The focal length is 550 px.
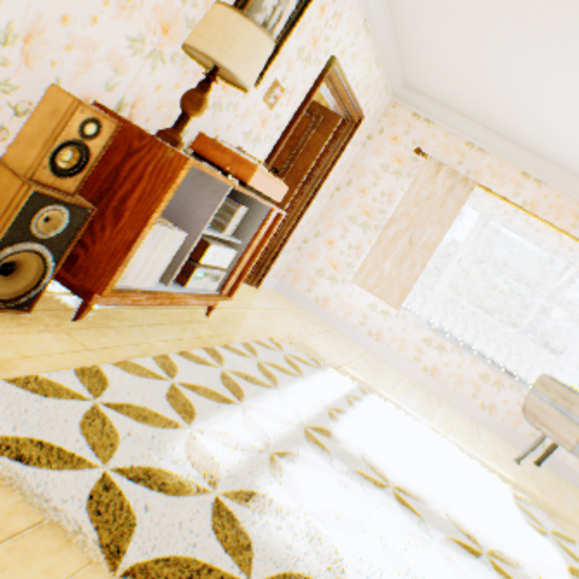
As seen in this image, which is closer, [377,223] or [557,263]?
[377,223]

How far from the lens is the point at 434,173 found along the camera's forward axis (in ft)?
22.1

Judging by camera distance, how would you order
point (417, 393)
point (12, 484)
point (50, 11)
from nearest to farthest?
point (12, 484) < point (50, 11) < point (417, 393)

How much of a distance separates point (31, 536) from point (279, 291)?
586 centimetres

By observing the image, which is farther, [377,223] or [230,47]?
[377,223]

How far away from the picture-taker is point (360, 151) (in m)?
7.14

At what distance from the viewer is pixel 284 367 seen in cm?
418

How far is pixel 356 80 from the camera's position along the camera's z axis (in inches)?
226

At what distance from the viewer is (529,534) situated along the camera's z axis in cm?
364

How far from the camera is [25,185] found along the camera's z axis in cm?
240

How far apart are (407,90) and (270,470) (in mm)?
5732

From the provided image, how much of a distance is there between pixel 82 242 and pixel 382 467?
6.79 feet

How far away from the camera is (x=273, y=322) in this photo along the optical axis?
5.53 m

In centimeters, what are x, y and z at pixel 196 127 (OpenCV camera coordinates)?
(-63, -115, 389)

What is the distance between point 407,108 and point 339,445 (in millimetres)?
5107

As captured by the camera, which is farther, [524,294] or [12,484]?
[524,294]

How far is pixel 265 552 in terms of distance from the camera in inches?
76.9

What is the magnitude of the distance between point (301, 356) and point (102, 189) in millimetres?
2400

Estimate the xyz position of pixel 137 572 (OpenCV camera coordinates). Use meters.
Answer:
(-0.37, 0.71, 1.61)

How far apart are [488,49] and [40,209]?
396 cm

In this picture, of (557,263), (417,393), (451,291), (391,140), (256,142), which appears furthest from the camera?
(451,291)

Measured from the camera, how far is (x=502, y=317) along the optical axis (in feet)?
238

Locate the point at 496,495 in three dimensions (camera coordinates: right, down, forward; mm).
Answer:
(1544, 1494, 4078)
